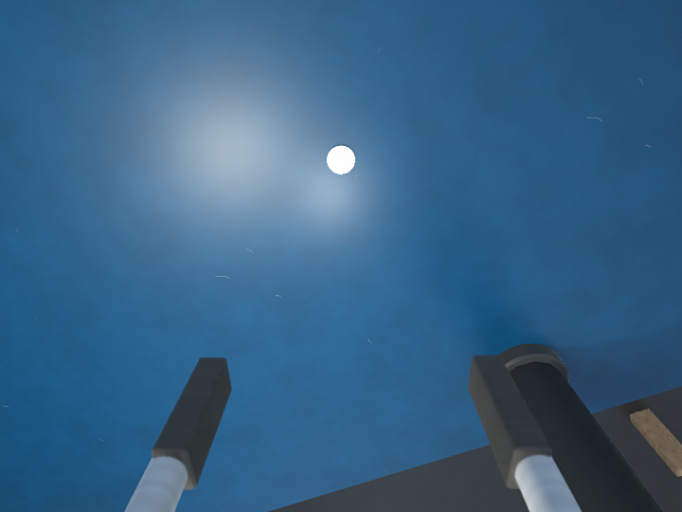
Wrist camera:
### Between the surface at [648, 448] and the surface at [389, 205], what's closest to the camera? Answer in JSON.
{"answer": "surface at [389, 205]"}

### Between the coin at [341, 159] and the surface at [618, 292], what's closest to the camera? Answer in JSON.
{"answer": "coin at [341, 159]"}

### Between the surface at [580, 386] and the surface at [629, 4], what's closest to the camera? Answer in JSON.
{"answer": "surface at [629, 4]"}

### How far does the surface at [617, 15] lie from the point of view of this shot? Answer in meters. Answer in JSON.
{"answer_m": 0.301}

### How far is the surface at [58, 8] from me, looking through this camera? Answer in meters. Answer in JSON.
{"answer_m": 0.293}

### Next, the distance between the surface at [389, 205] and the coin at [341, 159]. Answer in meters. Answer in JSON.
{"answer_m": 0.062}

